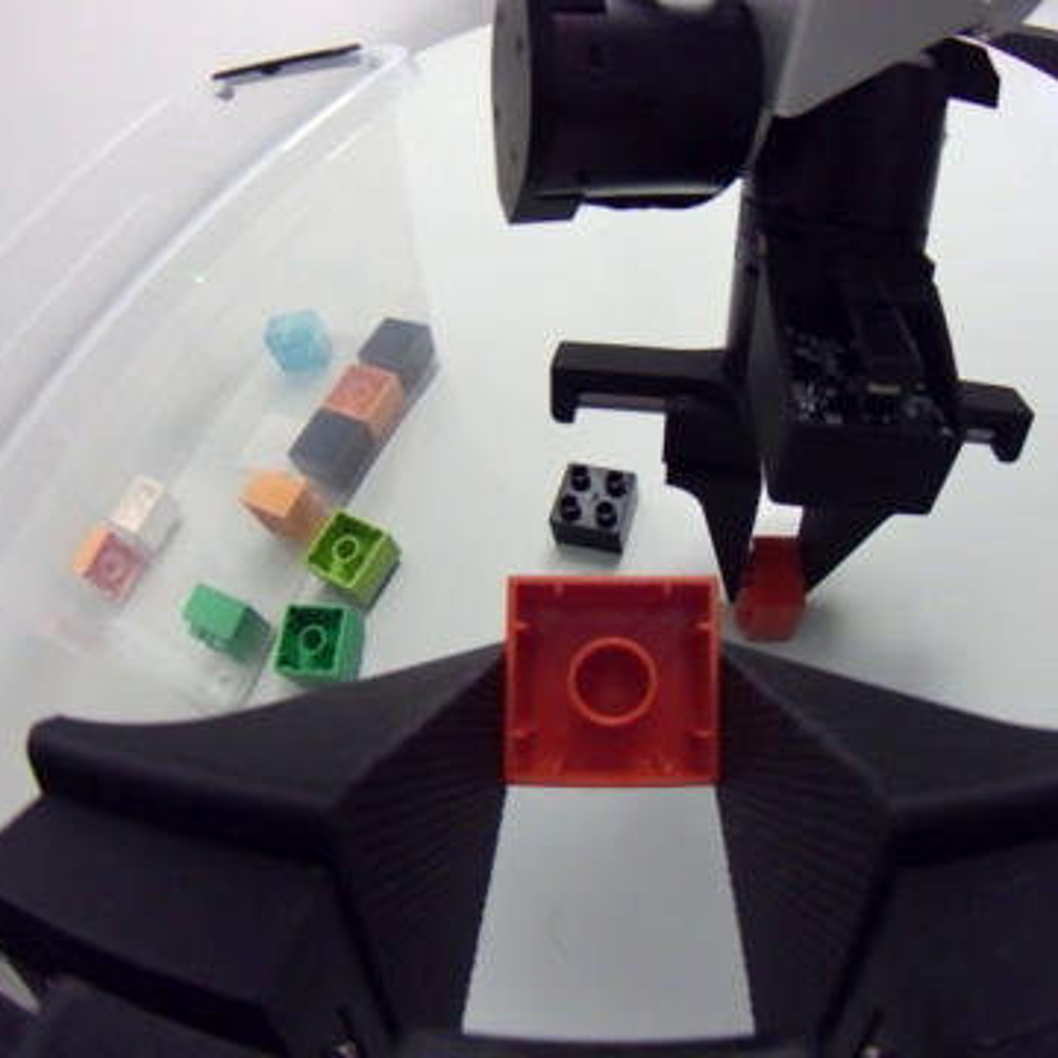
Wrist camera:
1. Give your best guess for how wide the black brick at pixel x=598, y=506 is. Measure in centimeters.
3.3
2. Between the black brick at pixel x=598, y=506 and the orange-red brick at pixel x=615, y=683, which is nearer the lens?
orange-red brick
